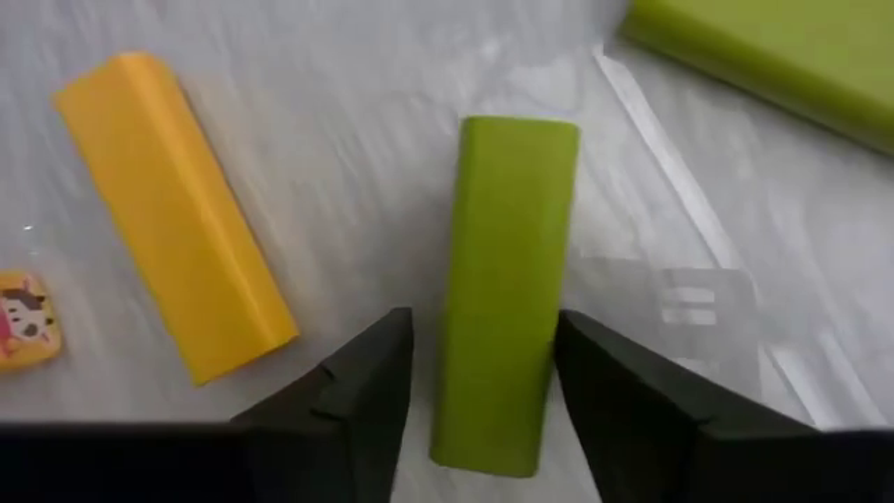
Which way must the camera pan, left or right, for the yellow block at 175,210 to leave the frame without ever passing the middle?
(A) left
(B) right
(B)
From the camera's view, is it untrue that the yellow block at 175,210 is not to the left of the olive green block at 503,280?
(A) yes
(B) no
(A)
